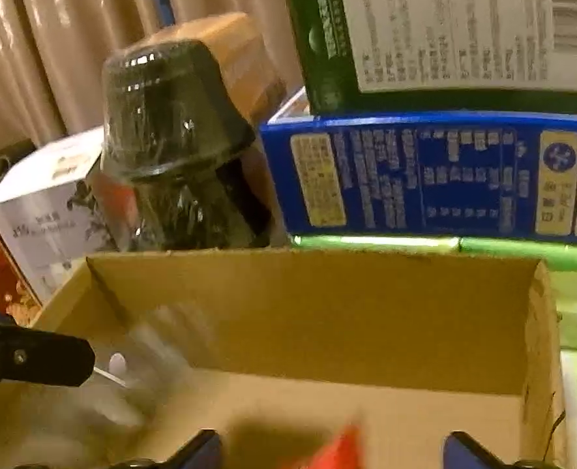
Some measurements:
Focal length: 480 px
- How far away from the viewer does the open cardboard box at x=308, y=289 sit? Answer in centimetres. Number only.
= 31.8
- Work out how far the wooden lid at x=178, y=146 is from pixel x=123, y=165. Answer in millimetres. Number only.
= 45
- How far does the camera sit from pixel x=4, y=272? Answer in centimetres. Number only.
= 44.8
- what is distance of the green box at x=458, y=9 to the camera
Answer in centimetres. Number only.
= 25.7
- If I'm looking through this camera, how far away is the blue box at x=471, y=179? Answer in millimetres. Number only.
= 303
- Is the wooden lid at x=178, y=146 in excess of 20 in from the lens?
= No.
